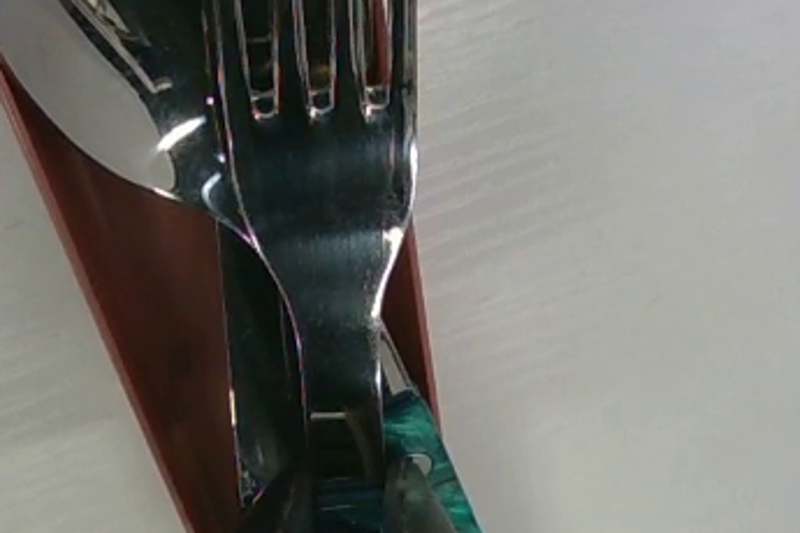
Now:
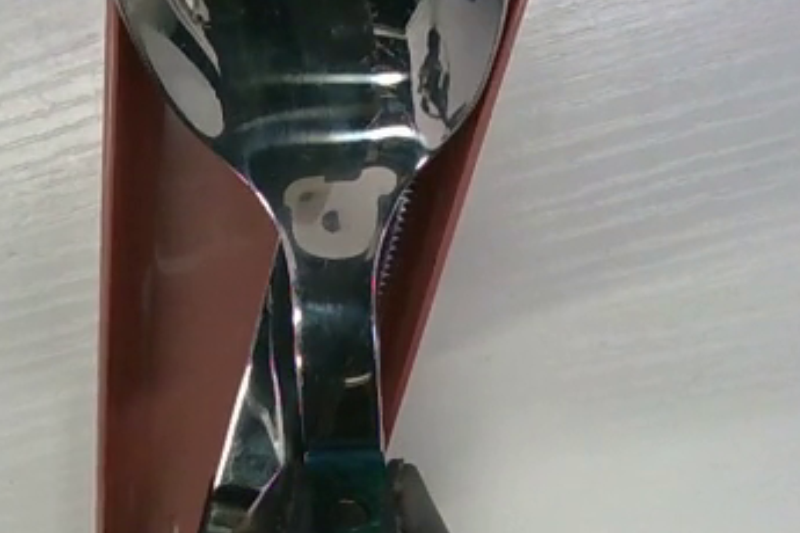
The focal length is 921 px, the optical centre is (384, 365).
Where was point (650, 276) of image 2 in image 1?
[625, 202]
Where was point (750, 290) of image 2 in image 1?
[699, 210]
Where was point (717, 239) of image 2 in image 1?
[678, 162]
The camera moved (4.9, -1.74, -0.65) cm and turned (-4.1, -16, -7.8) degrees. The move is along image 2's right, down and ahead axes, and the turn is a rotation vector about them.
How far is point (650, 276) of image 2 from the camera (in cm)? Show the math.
Same point in image 1: (625, 202)
Lens distortion: small
Corrected for the turn = (625, 202) rotated by (4.1, 16, 7.8) degrees = (965, 166)
Parallax in x = 965 - 650 = 315 px
Pixels from centre = 965 - 384 = 581 px
Depth = (focal length × move right - pixels from centre × move ahead) / parallax = (921 × 4.9 - 581 × (-0.65)) / 315 = (4512.9 - (-377.65)) / 315 = 4890.55 / 315 = 15.5 cm
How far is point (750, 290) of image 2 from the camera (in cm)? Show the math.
Same point in image 1: (699, 210)
Lens distortion: small
Corrected for the turn = (699, 210) rotated by (4.1, 16, 7.8) degrees = (1061, 183)
Parallax in x = 1061 - 750 = 311 px
Pixels from centre = 1061 - 384 = 677 px
Depth = (focal length × move right - pixels from centre × move ahead) / parallax = (921 × 4.9 - 677 × (-0.65)) / 311 = (4512.9 - (-440.05)) / 311 = 4952.95 / 311 = 15.9 cm
